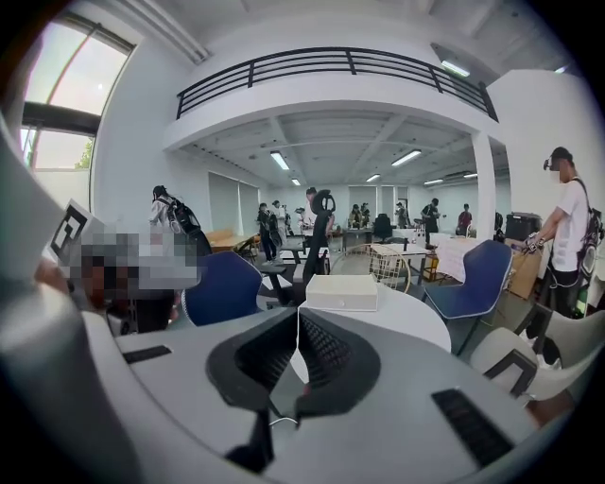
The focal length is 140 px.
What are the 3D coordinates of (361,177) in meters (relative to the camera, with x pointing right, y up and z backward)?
(2.189, 2.302, -4.750)

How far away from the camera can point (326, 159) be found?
3.82 meters

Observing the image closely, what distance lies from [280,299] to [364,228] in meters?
3.65

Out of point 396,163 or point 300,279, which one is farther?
point 396,163

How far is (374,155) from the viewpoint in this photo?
3.35 m

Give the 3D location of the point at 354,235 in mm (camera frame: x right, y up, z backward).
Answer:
(1449, 114, -3816)

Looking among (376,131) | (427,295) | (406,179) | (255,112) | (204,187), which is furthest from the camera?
(406,179)

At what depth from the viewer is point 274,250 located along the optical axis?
12.259 ft

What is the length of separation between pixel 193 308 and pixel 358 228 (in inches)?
158.27

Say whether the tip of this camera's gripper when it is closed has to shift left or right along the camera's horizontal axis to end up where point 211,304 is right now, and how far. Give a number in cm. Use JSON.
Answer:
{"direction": "left", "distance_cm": 44.8}

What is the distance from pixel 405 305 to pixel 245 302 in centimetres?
79.7

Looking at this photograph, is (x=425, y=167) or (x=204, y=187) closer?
(x=204, y=187)

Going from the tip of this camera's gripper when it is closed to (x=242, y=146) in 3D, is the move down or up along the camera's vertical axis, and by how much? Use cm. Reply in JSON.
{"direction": "up", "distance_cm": 215.8}

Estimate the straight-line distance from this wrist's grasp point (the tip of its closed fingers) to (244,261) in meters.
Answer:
0.78

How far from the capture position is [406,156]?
8.266 feet

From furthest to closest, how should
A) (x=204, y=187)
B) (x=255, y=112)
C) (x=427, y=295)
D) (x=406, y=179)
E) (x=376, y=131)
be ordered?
(x=406, y=179), (x=204, y=187), (x=376, y=131), (x=255, y=112), (x=427, y=295)

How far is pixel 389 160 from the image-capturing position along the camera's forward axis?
355.5 centimetres

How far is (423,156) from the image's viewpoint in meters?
2.85

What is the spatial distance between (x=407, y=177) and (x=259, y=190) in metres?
5.66

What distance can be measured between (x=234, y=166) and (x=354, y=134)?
344.8cm

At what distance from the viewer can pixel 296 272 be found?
3.894 feet

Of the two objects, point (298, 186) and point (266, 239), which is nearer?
point (266, 239)

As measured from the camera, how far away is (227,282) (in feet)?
2.31

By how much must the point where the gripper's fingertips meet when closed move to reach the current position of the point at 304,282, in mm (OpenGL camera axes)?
(27, -235, -839)

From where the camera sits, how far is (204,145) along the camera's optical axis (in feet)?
7.62

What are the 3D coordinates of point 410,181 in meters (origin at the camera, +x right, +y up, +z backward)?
(4.058, 2.200, -4.326)

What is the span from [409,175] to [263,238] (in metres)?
5.59
